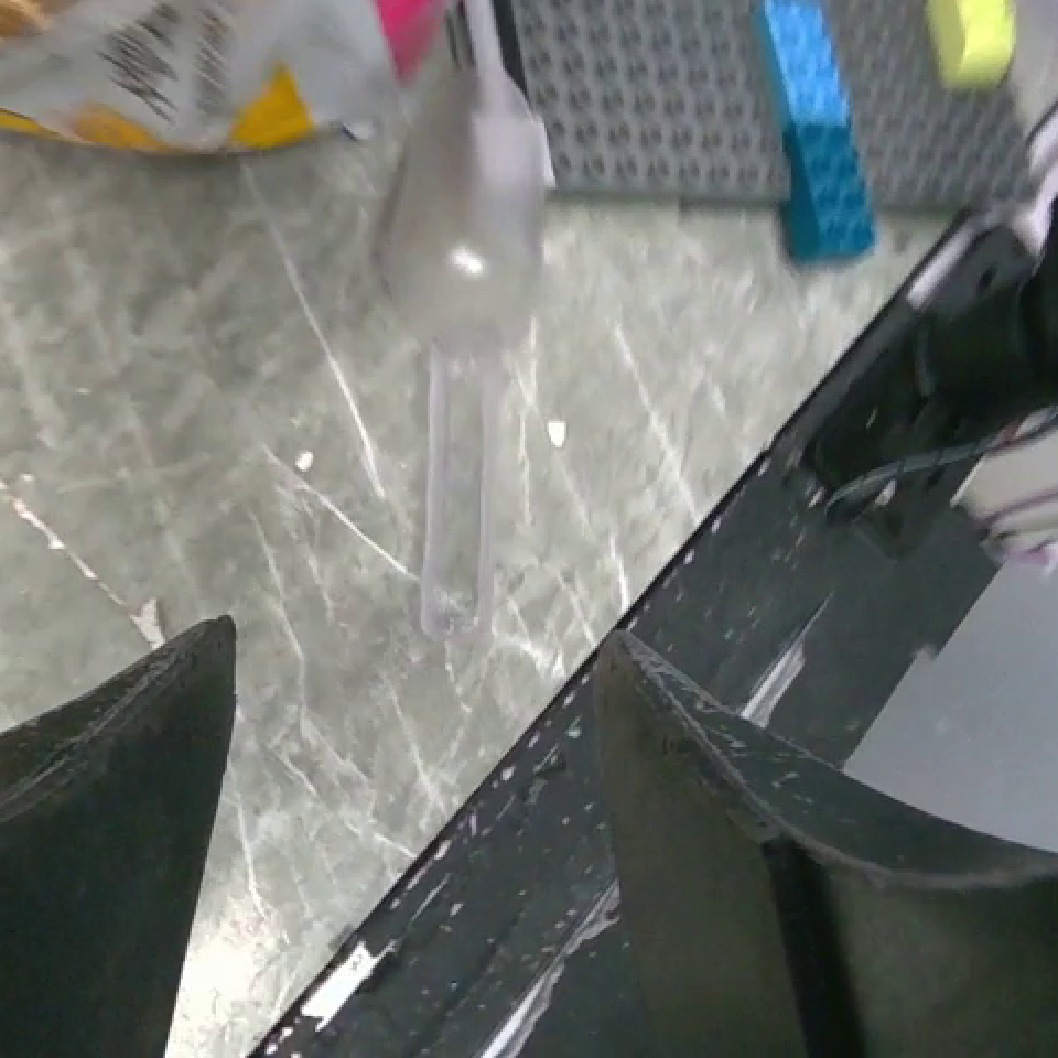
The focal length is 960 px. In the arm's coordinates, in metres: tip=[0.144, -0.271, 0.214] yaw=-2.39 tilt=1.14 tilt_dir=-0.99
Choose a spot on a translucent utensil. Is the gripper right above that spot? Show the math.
Translucent utensil: pixel (459, 225)
Where the gripper would land: (242, 705)
Error right in the picture ≈ 0.077 m
Error up in the picture ≈ 0.200 m
Picture right, in the arm's axes = (cos(yaw), sin(yaw)) = (cos(-2.39), sin(-2.39)) = (-0.731, -0.683)
Picture up, in the arm's axes = (-sin(yaw), cos(yaw)) = (0.683, -0.731)
Move = error right × picture right + error up × picture up = 0.077 × (-0.731, -0.683) + 0.200 × (0.683, -0.731) = (0.080, -0.199) m
Target = tip + move = (0.144, -0.271) + (0.080, -0.199) = (0.224, -0.470) m
Distance to move = √(0.080² + (-0.199)²) = 0.214 m
Lined up (within 0.02 m)? 0.214 ≥ 0.02, so no
